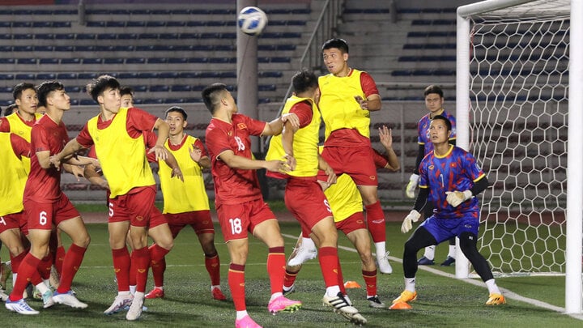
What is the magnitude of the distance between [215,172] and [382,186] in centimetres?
2691

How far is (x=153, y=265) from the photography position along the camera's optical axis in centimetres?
1580

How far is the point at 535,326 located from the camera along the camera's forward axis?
12828mm

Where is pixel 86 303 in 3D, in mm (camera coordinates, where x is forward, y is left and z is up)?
(15234, 1754, -1190)

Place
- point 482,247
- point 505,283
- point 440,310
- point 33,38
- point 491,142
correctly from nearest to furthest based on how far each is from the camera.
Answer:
point 440,310, point 505,283, point 482,247, point 491,142, point 33,38

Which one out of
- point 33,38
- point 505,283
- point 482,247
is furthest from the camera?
point 33,38

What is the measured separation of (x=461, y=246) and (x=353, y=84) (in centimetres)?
199

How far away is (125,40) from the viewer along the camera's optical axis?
1996 inches

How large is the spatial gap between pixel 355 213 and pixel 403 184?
23.9 meters

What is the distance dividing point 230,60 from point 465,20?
31454 mm

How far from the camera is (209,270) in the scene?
52.9ft

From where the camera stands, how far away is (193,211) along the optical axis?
1625 cm

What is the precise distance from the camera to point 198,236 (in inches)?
648

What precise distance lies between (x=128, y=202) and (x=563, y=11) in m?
6.37

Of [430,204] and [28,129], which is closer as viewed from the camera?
[28,129]

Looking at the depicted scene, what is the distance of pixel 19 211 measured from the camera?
15.5 meters

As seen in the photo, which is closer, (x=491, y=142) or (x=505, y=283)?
(x=505, y=283)

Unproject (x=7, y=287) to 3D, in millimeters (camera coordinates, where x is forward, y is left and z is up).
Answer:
(17094, 2720, -1180)

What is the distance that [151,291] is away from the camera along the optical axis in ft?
54.0

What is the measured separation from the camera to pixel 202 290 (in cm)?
1681

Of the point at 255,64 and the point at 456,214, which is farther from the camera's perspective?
the point at 255,64

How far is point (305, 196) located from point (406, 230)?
1.33 m

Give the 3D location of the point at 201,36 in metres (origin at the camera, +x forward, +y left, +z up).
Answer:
(50.59, 2.56, 3.63)
